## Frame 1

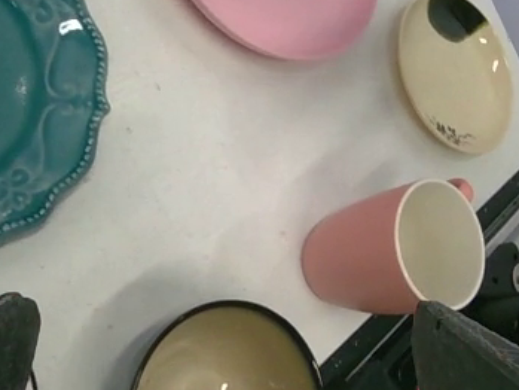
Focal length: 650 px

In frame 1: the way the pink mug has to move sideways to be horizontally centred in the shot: left.
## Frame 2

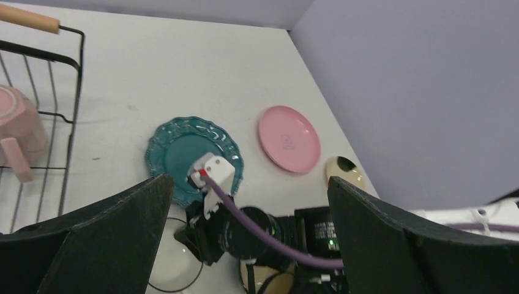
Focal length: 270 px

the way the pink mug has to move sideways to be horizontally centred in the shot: right.
